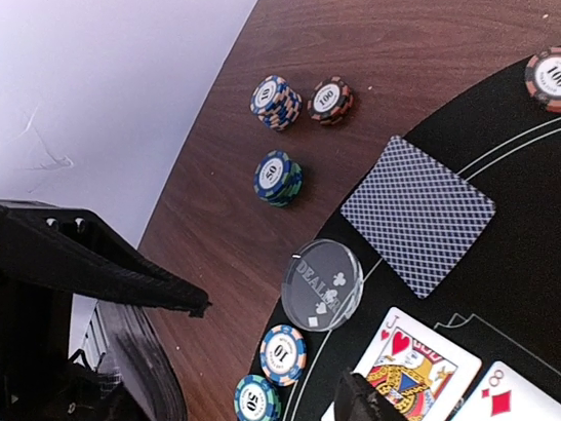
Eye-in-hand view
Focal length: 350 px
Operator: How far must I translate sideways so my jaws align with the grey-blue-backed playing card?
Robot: 10.1 cm to the right to line up with the grey-blue-backed playing card.
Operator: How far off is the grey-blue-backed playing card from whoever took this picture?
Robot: Around 18.3 cm.
